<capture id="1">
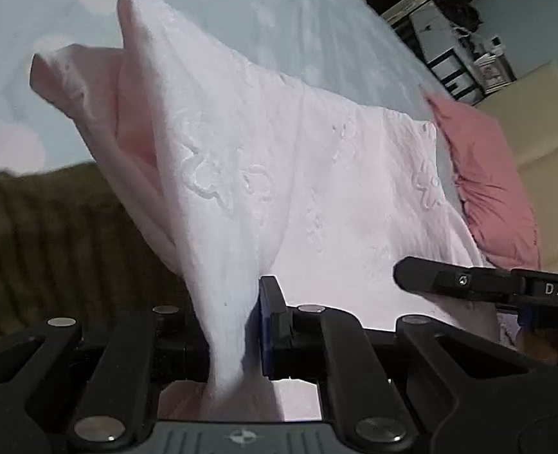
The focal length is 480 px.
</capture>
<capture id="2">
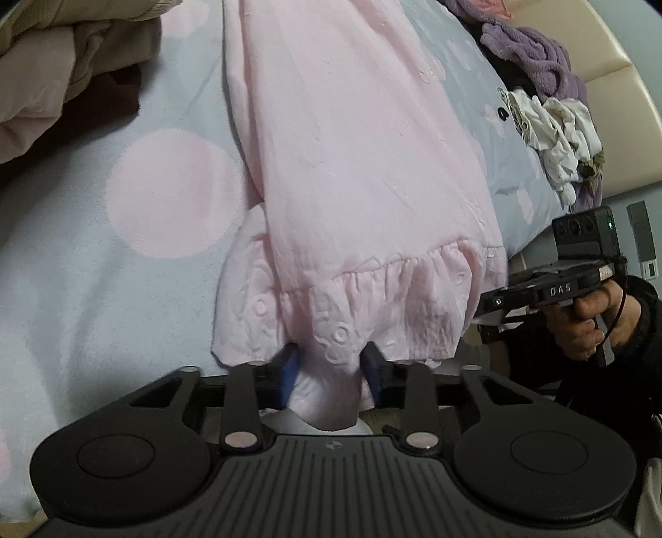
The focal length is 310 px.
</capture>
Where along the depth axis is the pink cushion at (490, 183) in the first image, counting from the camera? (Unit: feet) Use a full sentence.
Seen from the camera, the pink cushion at (490, 183) in the first image lies at a depth of 4.9 ft.
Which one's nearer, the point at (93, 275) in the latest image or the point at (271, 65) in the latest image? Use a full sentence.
Of the two, the point at (93, 275) in the latest image and the point at (271, 65) in the latest image, the one nearest the camera is the point at (93, 275) in the latest image.
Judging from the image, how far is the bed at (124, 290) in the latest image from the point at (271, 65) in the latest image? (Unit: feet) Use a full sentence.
As the crow flies, the bed at (124, 290) in the latest image to the point at (271, 65) in the latest image is 0.5 ft.
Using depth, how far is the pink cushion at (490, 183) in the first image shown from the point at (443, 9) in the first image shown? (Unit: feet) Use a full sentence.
The pink cushion at (490, 183) in the first image shown and the point at (443, 9) in the first image shown sit about 4.2 ft from each other.
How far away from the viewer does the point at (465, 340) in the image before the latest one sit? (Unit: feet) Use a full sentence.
The distance between the lens and the point at (465, 340) in the image before the latest one is 0.3 ft.
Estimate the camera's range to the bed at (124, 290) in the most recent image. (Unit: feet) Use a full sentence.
The bed at (124, 290) in the most recent image is at a depth of 0.3 ft.
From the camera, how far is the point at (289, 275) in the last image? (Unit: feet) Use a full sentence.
The scene depth at the point at (289, 275) in the last image is 0.4 ft.
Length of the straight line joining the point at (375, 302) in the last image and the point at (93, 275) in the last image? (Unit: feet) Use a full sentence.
Between the point at (375, 302) in the last image and the point at (93, 275) in the last image, the distance is 0.4 ft.
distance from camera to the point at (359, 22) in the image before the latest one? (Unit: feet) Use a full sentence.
The depth of the point at (359, 22) in the image before the latest one is 4.8 ft.
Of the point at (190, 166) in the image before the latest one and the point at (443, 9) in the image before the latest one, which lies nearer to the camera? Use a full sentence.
Of the point at (190, 166) in the image before the latest one and the point at (443, 9) in the image before the latest one, nearest the camera position is the point at (190, 166) in the image before the latest one.
